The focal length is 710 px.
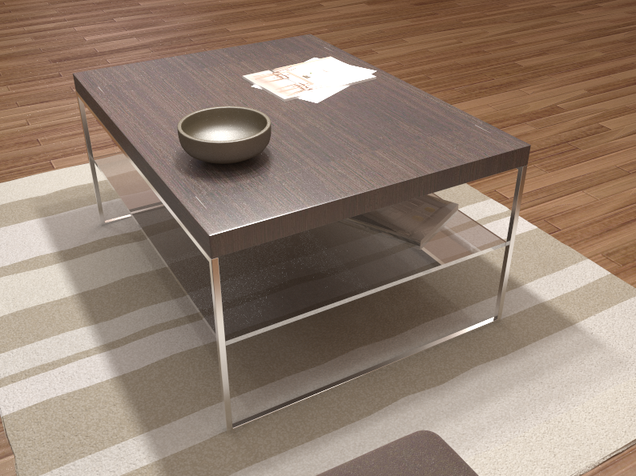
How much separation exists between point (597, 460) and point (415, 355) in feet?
1.68

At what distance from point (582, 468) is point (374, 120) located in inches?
38.7

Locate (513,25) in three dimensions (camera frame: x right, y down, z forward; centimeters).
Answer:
(129, -141, 469)

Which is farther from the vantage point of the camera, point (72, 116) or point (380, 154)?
point (72, 116)

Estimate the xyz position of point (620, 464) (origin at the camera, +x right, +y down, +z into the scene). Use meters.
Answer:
(0.69, 0.51, 1.63)

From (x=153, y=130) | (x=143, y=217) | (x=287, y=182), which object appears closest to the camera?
(x=287, y=182)

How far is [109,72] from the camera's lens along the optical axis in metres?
2.21

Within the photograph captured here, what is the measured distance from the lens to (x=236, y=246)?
144 cm

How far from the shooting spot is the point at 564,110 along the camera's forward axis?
11.3 ft

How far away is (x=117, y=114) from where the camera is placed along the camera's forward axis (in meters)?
1.92

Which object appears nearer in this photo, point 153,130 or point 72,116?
point 153,130

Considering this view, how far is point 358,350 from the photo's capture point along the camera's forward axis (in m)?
1.94

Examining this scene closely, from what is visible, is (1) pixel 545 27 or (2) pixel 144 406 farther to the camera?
(1) pixel 545 27

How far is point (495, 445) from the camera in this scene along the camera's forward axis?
5.45ft

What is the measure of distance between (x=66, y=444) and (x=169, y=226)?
0.63 metres

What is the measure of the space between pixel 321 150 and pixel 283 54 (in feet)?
2.48

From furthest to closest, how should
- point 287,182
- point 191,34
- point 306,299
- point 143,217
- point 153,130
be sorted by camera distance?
point 191,34, point 143,217, point 153,130, point 306,299, point 287,182

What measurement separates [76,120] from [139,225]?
1.56 meters

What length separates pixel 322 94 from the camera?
2054 millimetres

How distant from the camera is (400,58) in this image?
13.4 ft

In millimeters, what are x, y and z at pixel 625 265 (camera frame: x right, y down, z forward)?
(992, 88, 2306)

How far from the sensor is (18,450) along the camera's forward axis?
165cm

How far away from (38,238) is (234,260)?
95cm
